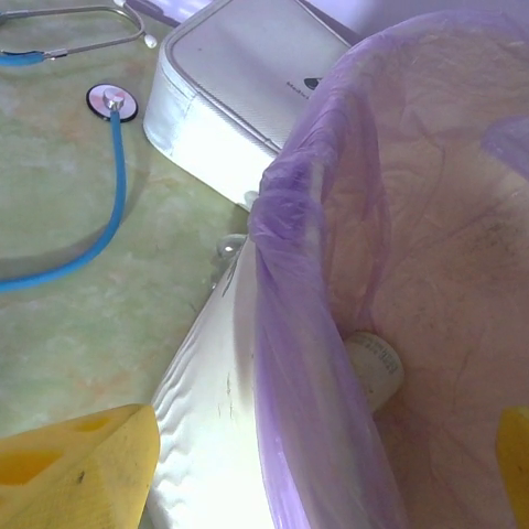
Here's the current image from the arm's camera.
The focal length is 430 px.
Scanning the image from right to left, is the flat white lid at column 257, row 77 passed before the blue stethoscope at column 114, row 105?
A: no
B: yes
B: yes
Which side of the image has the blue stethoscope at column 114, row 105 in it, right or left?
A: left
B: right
A: left
